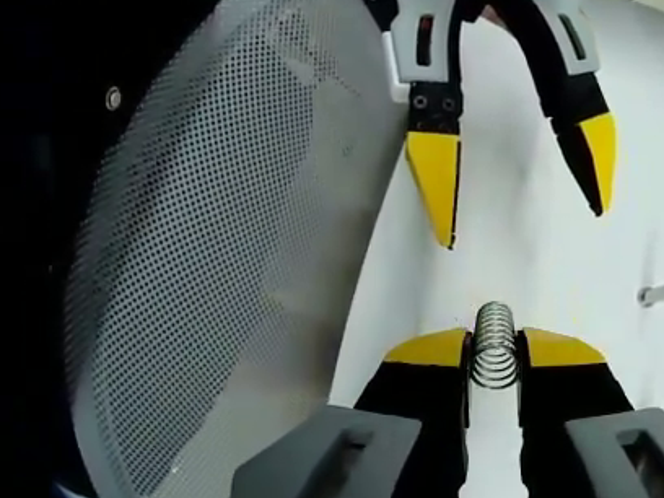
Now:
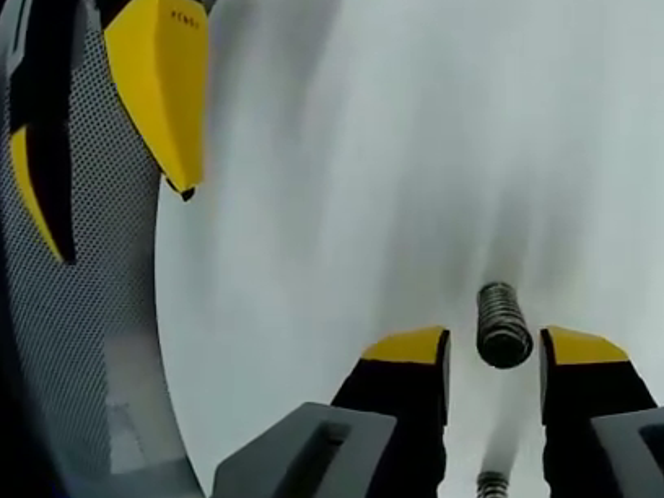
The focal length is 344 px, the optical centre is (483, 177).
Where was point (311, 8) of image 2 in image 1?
[526, 131]
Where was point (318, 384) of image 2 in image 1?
hidden
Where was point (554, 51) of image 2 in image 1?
[657, 176]
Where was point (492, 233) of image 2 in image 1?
[641, 263]
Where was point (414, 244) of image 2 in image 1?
[606, 270]
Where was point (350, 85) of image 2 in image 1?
[564, 184]
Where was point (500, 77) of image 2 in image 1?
[636, 188]
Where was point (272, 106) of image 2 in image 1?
[511, 188]
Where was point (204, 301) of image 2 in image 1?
[437, 320]
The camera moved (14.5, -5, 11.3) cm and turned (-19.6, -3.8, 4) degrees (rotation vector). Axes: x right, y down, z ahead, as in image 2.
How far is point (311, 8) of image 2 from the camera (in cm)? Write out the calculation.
In image 1: (526, 131)
Lens distortion: too large to triangulate
Estimated depth ≈ 15.5 cm
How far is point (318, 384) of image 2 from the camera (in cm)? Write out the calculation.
In image 1: hidden, so can't triangulate
Estimated depth ≈ 13.2 cm
